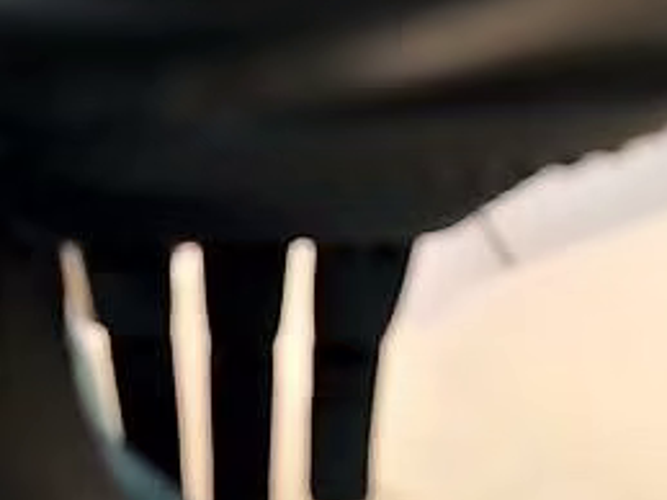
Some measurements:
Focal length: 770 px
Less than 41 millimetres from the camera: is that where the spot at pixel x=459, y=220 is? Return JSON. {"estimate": false}
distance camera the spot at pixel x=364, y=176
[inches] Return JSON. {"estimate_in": 2.9}
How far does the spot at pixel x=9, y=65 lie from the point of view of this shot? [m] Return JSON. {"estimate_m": 0.051}
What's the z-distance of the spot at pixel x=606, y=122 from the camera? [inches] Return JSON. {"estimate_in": 2.8}
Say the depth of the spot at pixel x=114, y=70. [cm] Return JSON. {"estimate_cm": 5.5}
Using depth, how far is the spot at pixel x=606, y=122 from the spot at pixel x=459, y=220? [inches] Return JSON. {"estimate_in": 0.7}
